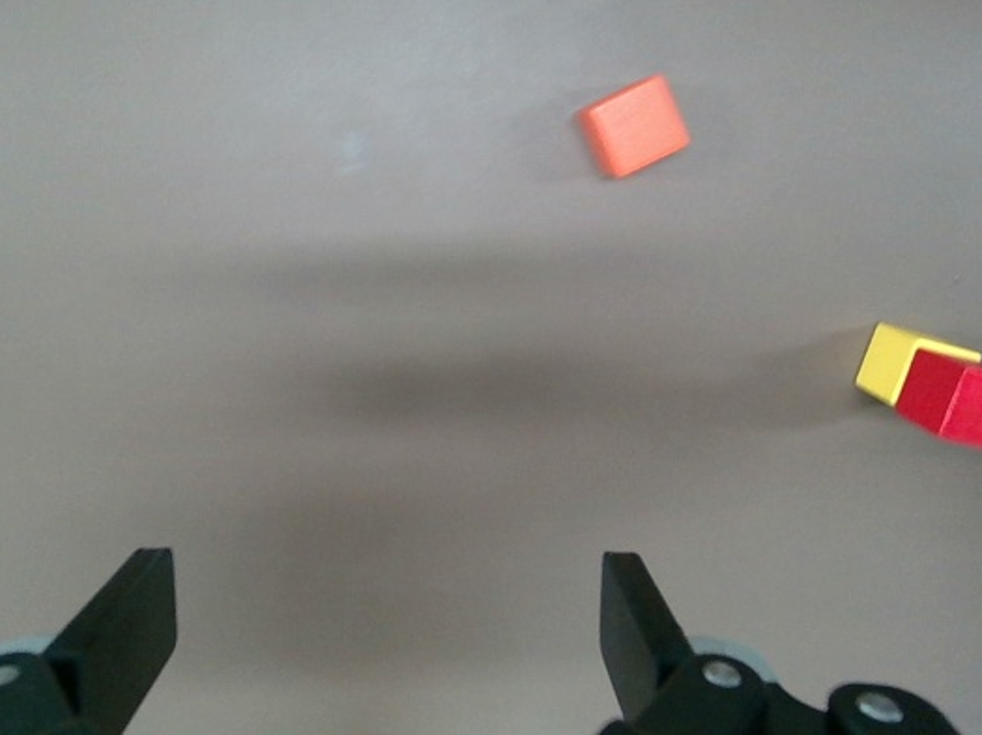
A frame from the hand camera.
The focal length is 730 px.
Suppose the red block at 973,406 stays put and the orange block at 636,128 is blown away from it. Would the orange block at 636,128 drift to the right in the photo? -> no
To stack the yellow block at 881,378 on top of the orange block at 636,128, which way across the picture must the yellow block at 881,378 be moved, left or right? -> left
